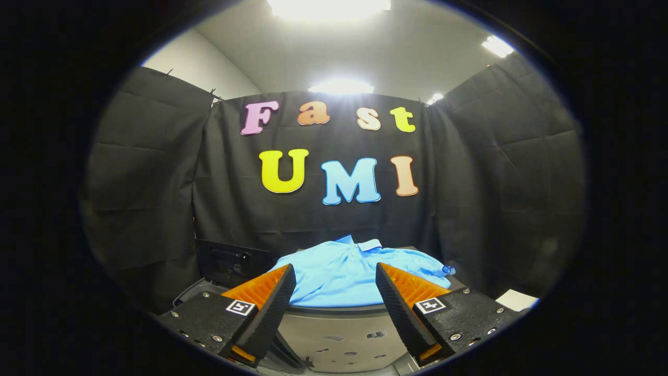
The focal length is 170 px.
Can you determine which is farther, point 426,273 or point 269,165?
point 269,165

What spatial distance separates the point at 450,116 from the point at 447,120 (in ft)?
0.164

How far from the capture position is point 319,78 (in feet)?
6.680

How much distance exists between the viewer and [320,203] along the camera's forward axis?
1.026 m

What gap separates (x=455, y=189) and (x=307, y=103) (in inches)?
47.89

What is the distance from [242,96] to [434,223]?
5.932 ft

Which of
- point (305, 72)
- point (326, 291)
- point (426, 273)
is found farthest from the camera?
point (305, 72)

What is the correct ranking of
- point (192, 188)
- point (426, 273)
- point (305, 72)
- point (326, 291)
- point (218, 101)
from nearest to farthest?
point (326, 291), point (426, 273), point (192, 188), point (218, 101), point (305, 72)

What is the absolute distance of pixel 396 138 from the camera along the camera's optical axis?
108.2cm

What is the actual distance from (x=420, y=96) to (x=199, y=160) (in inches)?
126.41

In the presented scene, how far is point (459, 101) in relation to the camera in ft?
2.559

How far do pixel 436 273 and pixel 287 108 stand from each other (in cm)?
132.3

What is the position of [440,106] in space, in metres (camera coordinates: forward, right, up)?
(0.980, 0.787, 0.785)

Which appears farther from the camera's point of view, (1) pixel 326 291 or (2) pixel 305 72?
(2) pixel 305 72

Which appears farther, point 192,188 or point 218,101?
point 218,101

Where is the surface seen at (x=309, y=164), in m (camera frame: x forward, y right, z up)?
(1.049, -0.186, 0.218)

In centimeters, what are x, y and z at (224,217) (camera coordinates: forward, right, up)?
(89.6, -72.4, -16.3)

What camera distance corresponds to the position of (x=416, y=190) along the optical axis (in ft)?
3.348

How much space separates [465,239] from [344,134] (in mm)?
1079

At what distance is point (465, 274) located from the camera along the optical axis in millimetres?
705

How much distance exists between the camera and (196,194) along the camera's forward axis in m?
0.815

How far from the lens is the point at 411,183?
1.026m

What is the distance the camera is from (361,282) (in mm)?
282
